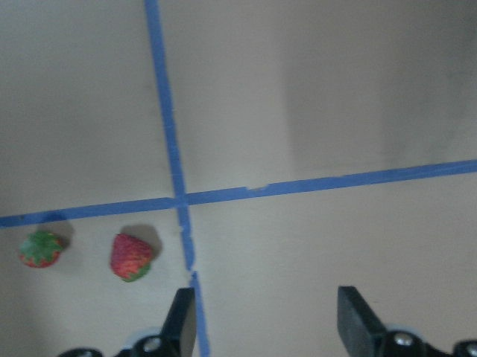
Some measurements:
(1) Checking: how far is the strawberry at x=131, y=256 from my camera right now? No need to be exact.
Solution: approx. 11in
